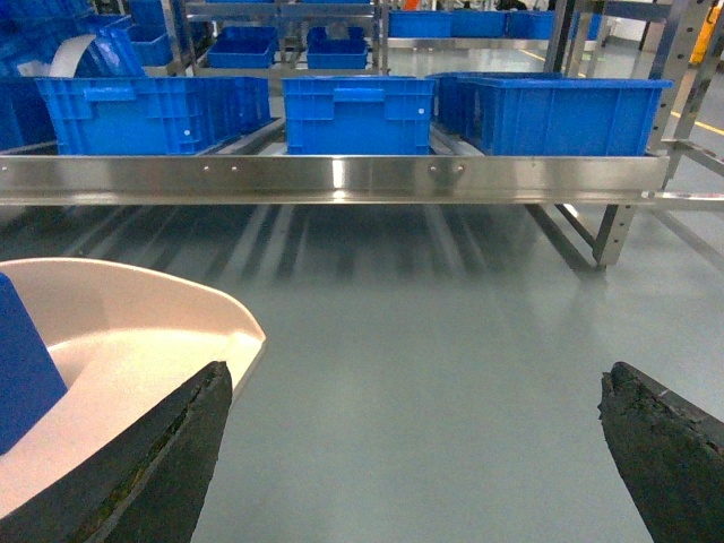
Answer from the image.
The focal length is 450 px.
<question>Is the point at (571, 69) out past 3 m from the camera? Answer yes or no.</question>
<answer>no</answer>
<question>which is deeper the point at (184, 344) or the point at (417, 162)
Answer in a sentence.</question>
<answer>The point at (417, 162) is the farther one.</answer>
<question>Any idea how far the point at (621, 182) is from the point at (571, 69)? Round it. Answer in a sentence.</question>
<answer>I get 0.70 m.</answer>
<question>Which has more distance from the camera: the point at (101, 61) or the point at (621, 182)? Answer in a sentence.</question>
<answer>That would be the point at (101, 61).</answer>
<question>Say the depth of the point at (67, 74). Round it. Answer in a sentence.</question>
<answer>Its depth is about 1.19 m.</answer>
